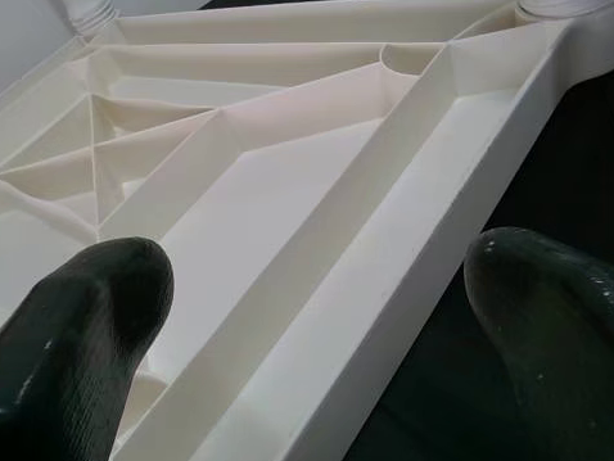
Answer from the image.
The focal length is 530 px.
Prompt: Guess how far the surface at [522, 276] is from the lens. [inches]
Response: 3.3

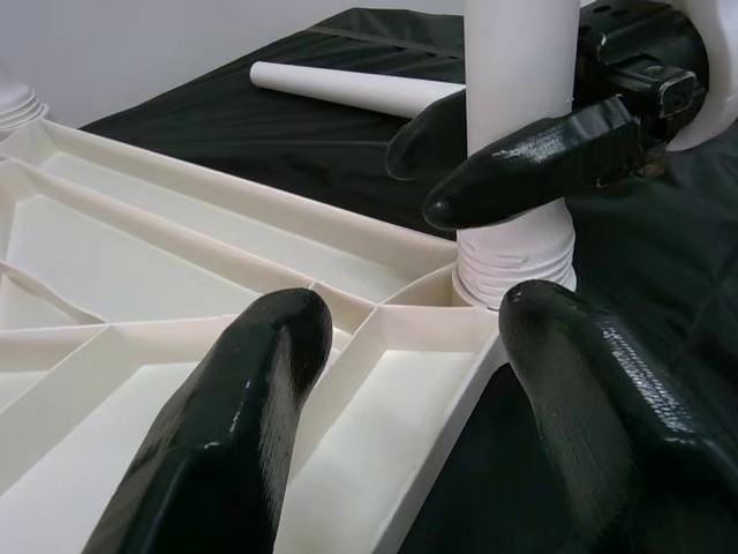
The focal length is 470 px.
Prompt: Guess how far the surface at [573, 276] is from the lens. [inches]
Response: 8.0

